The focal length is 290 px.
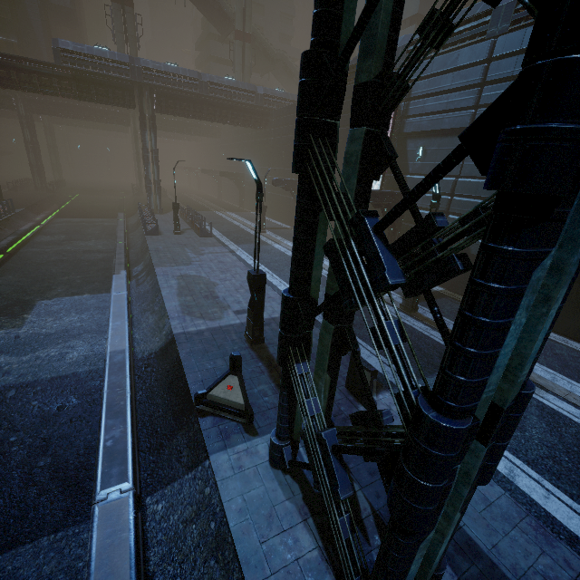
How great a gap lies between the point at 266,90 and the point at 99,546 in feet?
125

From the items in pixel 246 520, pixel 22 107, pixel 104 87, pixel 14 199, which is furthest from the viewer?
pixel 22 107

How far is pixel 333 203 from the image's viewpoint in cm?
327

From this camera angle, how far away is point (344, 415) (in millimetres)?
7152

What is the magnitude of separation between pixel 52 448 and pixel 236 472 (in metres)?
4.81

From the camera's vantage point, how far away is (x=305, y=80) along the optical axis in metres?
3.35

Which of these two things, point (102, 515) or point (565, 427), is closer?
point (102, 515)

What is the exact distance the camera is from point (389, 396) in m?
7.93

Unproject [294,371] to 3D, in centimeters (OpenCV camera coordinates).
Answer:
(6, 128, 459)

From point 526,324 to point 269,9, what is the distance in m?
69.7

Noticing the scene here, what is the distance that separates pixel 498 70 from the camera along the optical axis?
13.2 meters

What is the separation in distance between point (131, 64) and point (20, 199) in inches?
832

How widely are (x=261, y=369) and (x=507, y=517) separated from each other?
606 centimetres

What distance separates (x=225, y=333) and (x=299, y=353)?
20.0 ft

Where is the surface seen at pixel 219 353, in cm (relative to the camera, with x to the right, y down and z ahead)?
(-220, 200, 908)

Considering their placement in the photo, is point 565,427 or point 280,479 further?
point 565,427

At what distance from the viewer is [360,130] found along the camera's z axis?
3.91m

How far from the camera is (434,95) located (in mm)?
16188

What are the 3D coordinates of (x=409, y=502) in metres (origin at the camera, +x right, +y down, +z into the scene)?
(1.08, 1.92, 2.62)

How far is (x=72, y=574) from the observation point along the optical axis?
4.84 m

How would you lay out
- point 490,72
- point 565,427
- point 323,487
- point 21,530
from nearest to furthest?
point 323,487
point 21,530
point 565,427
point 490,72

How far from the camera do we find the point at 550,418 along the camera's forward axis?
767 cm

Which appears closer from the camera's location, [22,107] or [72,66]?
[72,66]
